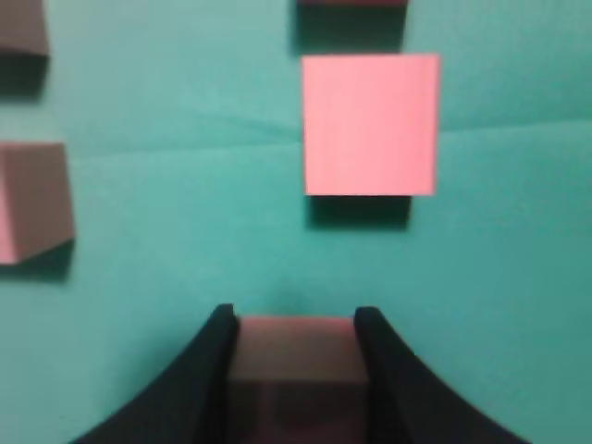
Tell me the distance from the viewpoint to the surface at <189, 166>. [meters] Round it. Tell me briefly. Roughly 0.15 meters.
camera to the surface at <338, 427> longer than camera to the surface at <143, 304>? no
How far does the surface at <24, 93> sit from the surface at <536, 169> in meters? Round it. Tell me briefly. Looks like 0.16 meters.
